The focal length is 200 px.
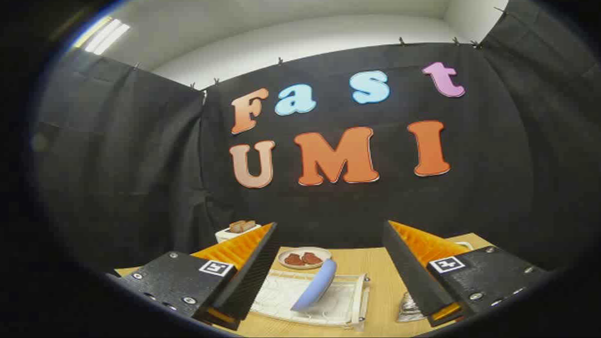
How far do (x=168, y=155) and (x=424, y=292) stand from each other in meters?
1.21

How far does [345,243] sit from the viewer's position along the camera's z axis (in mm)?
771

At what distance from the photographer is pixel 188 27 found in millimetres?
1214

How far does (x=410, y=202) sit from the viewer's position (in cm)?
68.3

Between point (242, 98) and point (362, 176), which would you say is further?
point (242, 98)

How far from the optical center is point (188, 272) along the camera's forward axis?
7.1 centimetres

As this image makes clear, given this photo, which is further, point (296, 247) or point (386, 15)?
point (386, 15)

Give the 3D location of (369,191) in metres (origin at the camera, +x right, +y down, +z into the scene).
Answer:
(0.261, 0.102, 0.747)

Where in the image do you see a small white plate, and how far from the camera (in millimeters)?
[305, 258], 635 millimeters

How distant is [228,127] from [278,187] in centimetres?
48.7

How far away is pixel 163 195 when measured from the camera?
3.010ft

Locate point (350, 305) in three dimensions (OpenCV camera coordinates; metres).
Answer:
(0.104, 0.382, 0.378)

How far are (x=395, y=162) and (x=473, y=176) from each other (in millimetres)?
341

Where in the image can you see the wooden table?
(380, 290)

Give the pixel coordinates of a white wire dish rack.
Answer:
[350, 300]

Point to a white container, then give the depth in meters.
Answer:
[236, 230], 0.710 meters

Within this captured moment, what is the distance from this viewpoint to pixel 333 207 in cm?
80.1

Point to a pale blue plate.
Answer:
[315, 286]

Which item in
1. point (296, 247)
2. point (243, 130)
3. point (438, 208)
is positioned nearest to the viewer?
point (438, 208)

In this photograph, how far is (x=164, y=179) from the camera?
93.4cm

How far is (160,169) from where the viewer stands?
0.92m

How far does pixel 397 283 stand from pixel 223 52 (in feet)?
6.85
